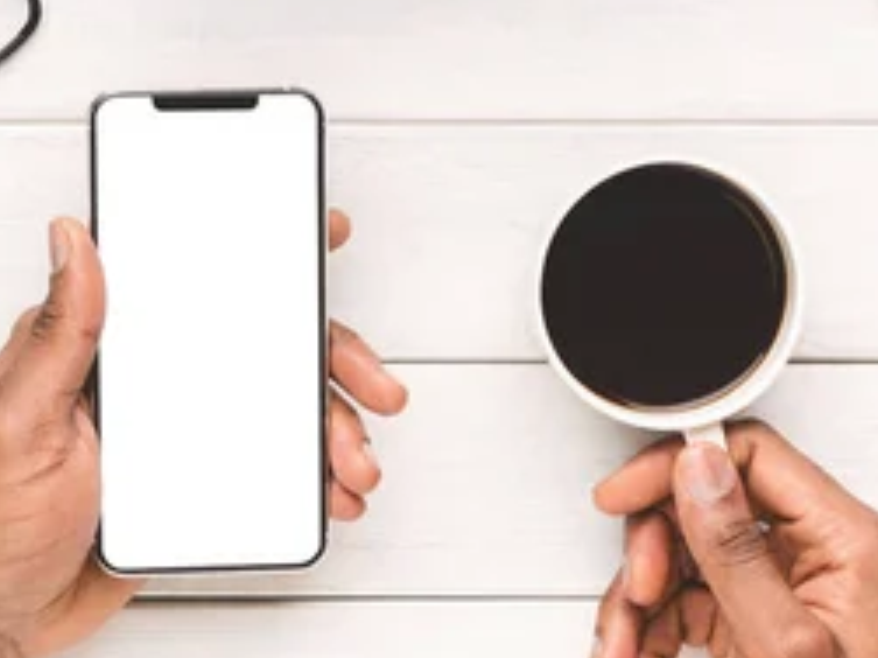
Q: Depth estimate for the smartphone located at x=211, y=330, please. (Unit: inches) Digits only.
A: 30
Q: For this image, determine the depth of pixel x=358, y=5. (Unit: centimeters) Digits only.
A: 79
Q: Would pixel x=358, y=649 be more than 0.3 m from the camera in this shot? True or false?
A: True.
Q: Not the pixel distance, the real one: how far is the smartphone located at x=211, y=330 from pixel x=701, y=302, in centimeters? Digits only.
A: 16
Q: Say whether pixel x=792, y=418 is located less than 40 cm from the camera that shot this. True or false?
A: False.
